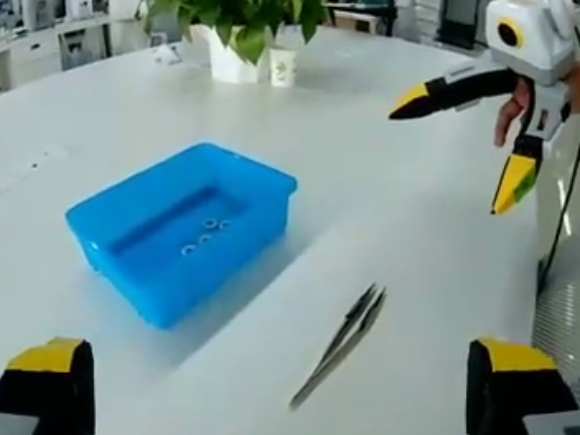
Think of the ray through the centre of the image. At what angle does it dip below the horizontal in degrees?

Around 38 deg

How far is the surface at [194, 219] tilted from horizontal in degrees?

Around 1 deg

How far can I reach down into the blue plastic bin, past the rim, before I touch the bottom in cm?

Around 5.1 cm

